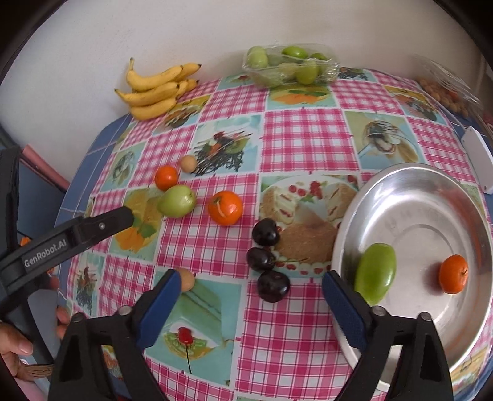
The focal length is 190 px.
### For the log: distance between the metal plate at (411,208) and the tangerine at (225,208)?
approx. 21.0 cm

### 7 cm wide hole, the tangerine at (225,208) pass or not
yes

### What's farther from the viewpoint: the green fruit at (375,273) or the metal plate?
the metal plate

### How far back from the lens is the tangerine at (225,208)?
approx. 18.6 cm

